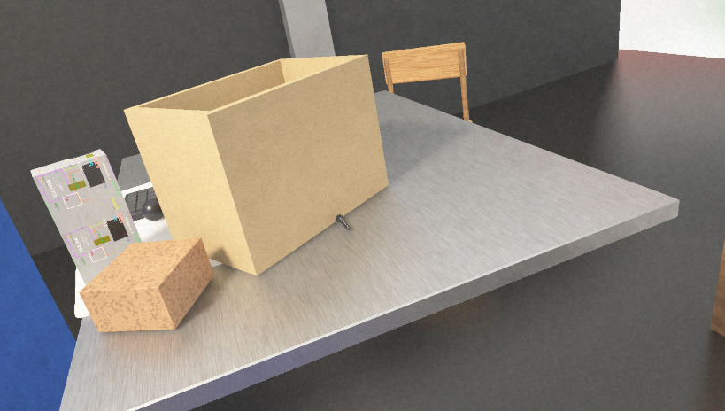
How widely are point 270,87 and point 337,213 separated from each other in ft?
0.88

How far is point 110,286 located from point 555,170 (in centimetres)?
65.9

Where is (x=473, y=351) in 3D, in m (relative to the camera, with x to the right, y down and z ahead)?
(0.386, 0.507, 1.738)

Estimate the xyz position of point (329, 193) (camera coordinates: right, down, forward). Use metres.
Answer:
(-0.049, -0.018, 0.747)

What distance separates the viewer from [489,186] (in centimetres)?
79.0

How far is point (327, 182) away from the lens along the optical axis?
0.74m

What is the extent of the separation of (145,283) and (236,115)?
0.22m

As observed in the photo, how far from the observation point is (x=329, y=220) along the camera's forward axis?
0.76 metres

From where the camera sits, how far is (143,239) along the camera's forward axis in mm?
828

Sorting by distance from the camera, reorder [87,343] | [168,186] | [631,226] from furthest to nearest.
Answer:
1. [168,186]
2. [631,226]
3. [87,343]

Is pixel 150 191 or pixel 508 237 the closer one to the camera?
pixel 508 237

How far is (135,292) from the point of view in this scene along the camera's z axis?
56.7 cm

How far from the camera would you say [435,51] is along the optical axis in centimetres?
248.7

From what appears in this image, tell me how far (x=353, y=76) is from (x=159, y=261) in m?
0.38

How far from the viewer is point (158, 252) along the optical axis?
2.087ft

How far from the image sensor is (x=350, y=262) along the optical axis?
2.148 ft

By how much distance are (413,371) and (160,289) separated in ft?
4.25

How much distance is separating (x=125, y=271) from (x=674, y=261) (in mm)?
2073

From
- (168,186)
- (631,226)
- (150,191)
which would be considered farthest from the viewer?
(150,191)

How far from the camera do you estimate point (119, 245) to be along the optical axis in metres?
0.72

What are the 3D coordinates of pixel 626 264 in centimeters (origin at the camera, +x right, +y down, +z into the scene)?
(107.4, 24.0, 202.9)

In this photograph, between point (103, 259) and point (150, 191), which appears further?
point (150, 191)
